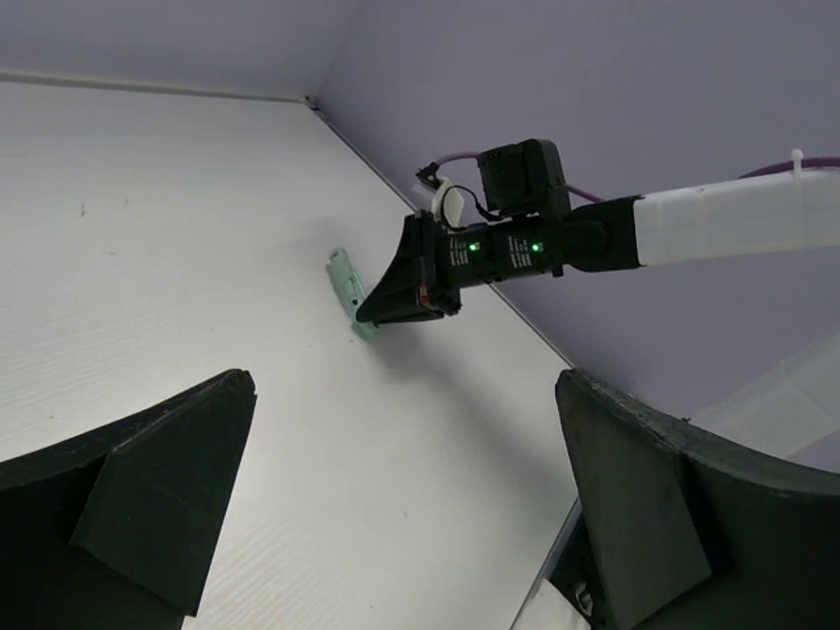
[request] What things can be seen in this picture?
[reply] A robot arm with a black gripper, a small pale green object, a white surface, greyish-purple walls, some cables and two dark gripper jaws in the foreground.
[request] distance from fingertips to the spot at <345, 281>?
[reply] 0.427 metres.
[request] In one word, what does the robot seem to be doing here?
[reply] Grasping
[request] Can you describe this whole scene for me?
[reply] A robot arm with a black gripper and a white sleeve reaches in from the right toward a slim pale green object on a white surface. Plain greyish-purple walls stand behind and to the right. The dark jaws of another gripper frame the bottom of the view.
